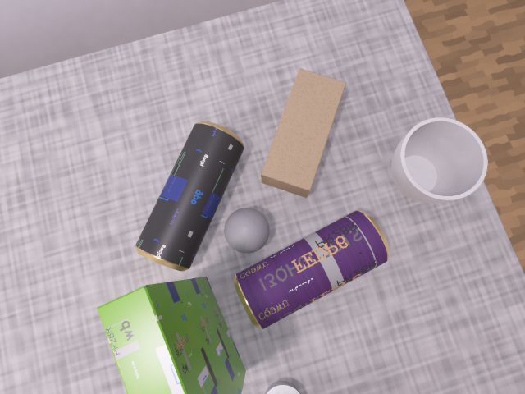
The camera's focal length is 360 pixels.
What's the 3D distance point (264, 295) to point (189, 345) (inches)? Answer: 4.0 inches
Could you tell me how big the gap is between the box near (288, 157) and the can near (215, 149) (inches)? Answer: 1.0 inches
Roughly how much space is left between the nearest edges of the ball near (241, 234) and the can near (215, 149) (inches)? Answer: 0.5 inches
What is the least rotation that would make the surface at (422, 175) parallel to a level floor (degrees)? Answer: 0 deg
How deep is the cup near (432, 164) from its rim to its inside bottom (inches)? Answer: 2.3 inches
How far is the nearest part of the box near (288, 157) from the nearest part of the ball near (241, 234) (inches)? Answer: 1.2 inches
